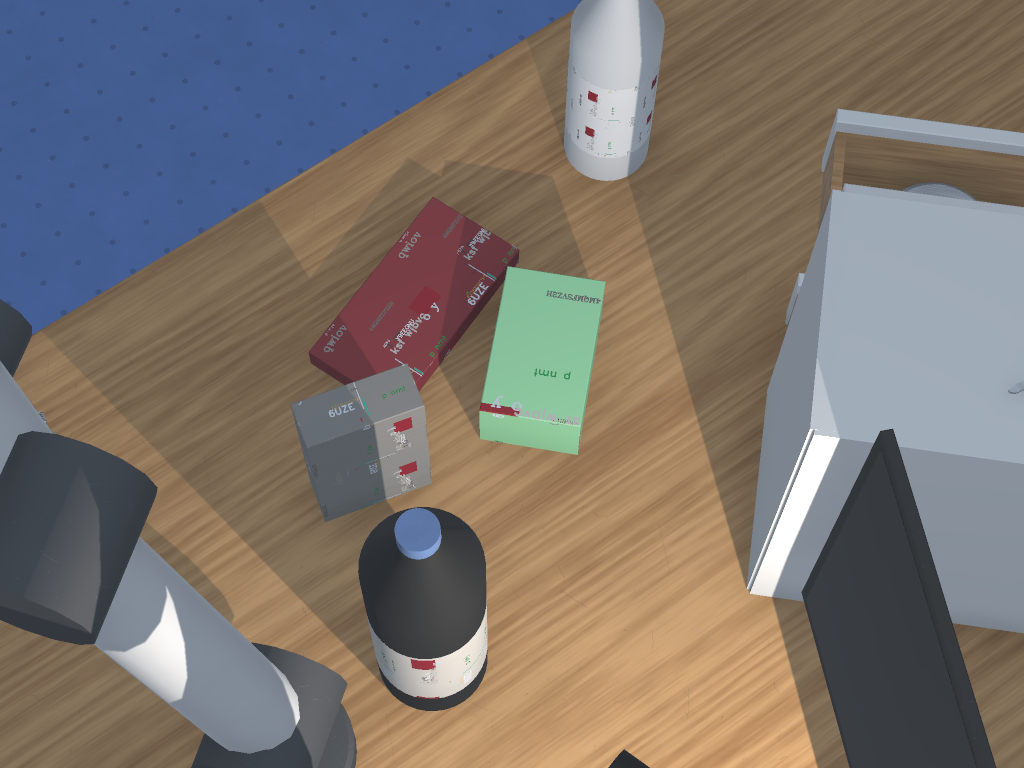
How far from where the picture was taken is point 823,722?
1510mm

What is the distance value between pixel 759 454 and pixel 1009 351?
371mm

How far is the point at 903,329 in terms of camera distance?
126.4 centimetres

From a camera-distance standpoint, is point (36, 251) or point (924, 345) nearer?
point (924, 345)

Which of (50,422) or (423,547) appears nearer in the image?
(423,547)

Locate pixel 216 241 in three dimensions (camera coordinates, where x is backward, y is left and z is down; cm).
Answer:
(-167.6, 25.9, -12.5)

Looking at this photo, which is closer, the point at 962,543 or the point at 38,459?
the point at 38,459

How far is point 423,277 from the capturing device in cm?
163.6

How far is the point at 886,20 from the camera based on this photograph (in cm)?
177.2

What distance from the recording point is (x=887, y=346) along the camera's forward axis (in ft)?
4.13

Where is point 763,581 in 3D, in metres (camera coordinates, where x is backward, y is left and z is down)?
(-1.518, -0.200, 0.157)

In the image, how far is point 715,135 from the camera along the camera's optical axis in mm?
1722

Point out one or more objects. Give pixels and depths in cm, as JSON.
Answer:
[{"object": "box", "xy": [541, 360], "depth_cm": 156.3}]

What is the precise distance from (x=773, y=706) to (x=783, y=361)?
0.27 m

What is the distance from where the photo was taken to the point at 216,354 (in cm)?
163.3

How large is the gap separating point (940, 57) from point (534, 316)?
48.2 centimetres

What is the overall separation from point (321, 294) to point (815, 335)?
1.727 ft

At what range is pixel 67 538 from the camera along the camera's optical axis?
106.0 centimetres
